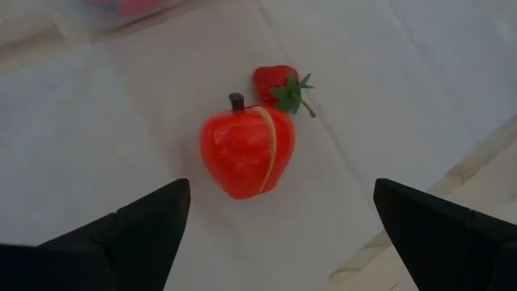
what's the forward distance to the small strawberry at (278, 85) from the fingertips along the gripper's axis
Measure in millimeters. ~87 mm
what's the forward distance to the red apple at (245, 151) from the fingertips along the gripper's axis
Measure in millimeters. ~42 mm
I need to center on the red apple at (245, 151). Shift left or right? left
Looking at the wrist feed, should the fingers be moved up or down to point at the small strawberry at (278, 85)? up
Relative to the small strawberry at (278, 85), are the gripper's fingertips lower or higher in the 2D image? lower
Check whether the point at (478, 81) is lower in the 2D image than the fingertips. no
